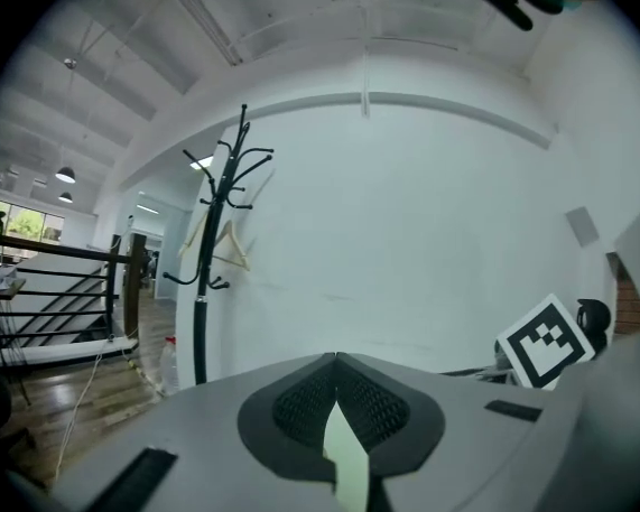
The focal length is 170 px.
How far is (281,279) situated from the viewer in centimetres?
72.5

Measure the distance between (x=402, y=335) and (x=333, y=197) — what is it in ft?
2.099

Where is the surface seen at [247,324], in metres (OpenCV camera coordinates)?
(-0.345, 0.316, 0.730)

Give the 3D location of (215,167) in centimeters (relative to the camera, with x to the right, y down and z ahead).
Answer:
(-71.1, -60.7, 100.5)

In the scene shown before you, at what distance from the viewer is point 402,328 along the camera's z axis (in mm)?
560

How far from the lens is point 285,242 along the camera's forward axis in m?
0.753

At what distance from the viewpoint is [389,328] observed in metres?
0.573

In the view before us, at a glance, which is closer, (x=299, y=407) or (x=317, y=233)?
(x=299, y=407)

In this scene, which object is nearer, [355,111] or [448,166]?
[448,166]

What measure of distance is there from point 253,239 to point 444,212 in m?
0.867

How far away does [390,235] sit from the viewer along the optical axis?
0.638 meters

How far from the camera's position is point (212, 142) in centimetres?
131.0

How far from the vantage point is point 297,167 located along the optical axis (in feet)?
2.691

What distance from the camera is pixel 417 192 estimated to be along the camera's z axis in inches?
25.20

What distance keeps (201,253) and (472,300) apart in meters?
1.046

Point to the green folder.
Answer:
[350,467]

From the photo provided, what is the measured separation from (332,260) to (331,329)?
27.9cm

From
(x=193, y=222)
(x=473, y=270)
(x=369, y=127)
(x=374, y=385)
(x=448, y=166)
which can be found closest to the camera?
(x=374, y=385)
